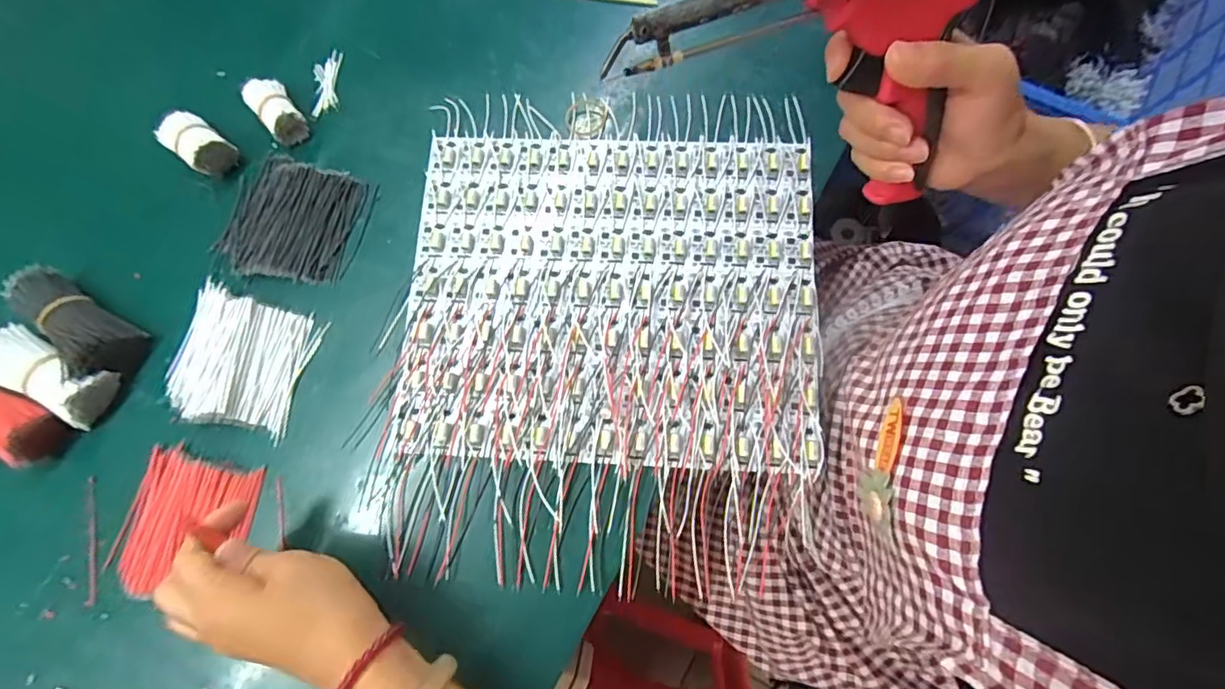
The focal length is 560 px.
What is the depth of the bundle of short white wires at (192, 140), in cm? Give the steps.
Endpoints: (163, 117), (232, 171)
Actual size ≈ 6.8 cm
Size in the image = √((232 − 163)² + (171 − 117)²) = 88 px
Depth = focal length × actual size / size in the image = 560 × 6.8 / 88 = 43.3 cm
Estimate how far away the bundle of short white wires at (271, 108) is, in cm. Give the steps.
Endpoints: (250, 78), (303, 142)
Actual size ≈ 6.5 cm
Size in the image = √((303 − 250)² + (142 − 78)²) = 83 px
Depth = focal length × actual size / size in the image = 560 × 6.5 / 83 = 43.9 cm
